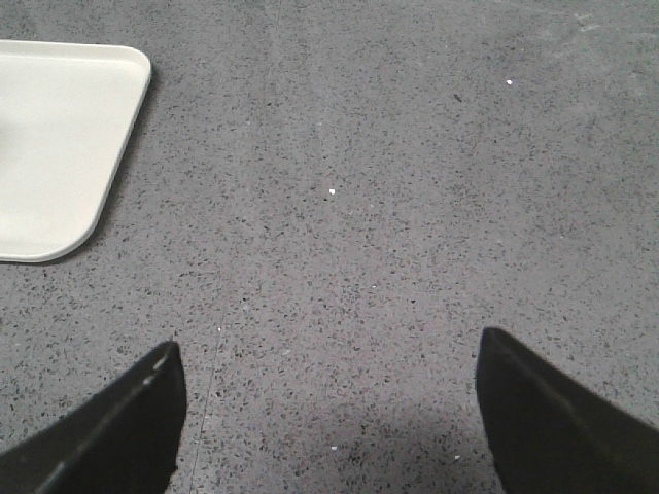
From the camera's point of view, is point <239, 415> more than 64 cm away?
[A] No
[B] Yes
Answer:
[A] No
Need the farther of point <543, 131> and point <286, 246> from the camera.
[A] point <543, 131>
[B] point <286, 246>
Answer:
[A] point <543, 131>
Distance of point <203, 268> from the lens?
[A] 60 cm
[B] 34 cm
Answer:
[B] 34 cm
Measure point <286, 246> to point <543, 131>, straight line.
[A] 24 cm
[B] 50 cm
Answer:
[A] 24 cm
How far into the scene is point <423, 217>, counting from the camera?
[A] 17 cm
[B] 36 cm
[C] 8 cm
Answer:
[B] 36 cm
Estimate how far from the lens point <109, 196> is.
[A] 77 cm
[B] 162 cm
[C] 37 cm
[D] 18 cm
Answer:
[C] 37 cm
